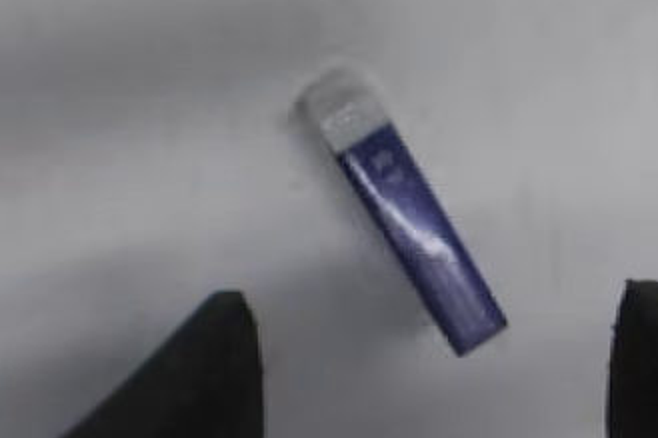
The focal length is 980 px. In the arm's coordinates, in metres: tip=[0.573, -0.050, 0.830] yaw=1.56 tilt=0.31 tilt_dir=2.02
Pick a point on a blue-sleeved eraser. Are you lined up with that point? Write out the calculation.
Blue-sleeved eraser: pixel (403, 215)
Where the gripper would land: (347, 213)
Gap right in the image ≈ 0.006 m
Gap up in the image ≈ 0.004 m
Image right, in the arm's axes = (cos(yaw), sin(yaw)) = (cos(1.56), sin(1.56)) = (0.011, 1.000)
Image up, in the arm's axes = (-sin(yaw), cos(yaw)) = (-1.000, 0.011)
Move = gap right · image right + gap up · image up = 0.006 · (0.011, 1.000) + 0.004 · (-1.000, 0.011) = (-0.004, 0.006) m
New position = tip + move = (0.573, -0.050) + (-0.004, 0.006) = (0.569, -0.044) m
Distance to move = √((-0.004)² + 0.006²) = 0.007 m
Lined up (within 0.02 m)? 0.007 < 0.02, so yes
